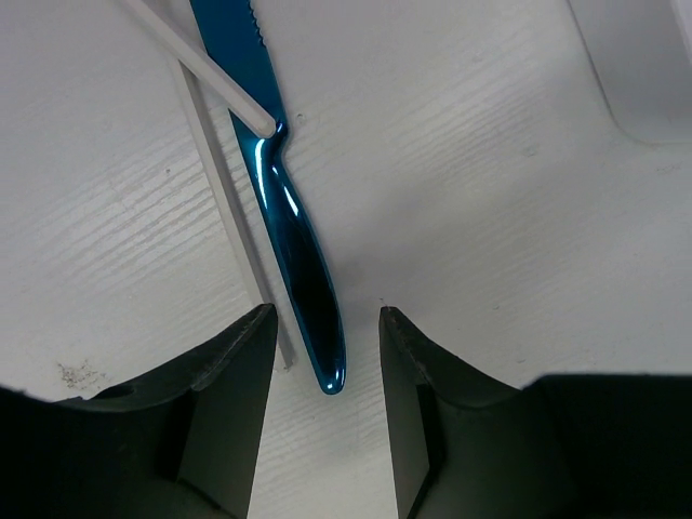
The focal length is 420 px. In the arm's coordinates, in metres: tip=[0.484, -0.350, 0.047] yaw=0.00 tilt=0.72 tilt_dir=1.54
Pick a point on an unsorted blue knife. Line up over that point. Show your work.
Unsorted blue knife: pixel (283, 205)
Where the gripper would land: (326, 304)
Error right in the picture ≈ -0.015 m
Error up in the picture ≈ 0.038 m
Picture right, in the arm's axes = (cos(yaw), sin(yaw)) = (cos(0.00), sin(0.00)) = (1.000, 0.000)
Picture up, in the arm's axes = (-sin(yaw), cos(yaw)) = (0.000, 1.000)
Move = error right × picture right + error up × picture up = -0.015 × (1.000, 0.000) + 0.038 × (0.000, 1.000) = (-0.015, 0.038) m
Goal = tip + move = (0.484, -0.350) + (-0.015, 0.038) = (0.469, -0.312) m
Distance to move = √((-0.015)² + 0.038²) = 0.041 m
Lined up before moving (within 0.02 m)? 0.041 ≥ 0.02, so no
